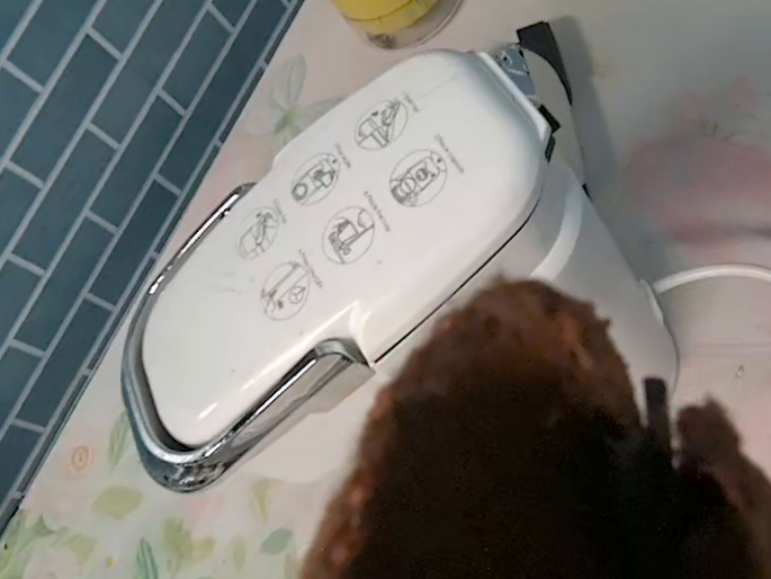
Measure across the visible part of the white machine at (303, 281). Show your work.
Physical size: about 20.5 cm
Opposite edges: (128, 326), (594, 208)
Size in the image = sqrt((594 - 128)^2 + (326 - 208)^2) = 481 px
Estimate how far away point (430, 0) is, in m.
0.628
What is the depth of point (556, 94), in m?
0.542
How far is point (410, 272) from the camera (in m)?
0.269
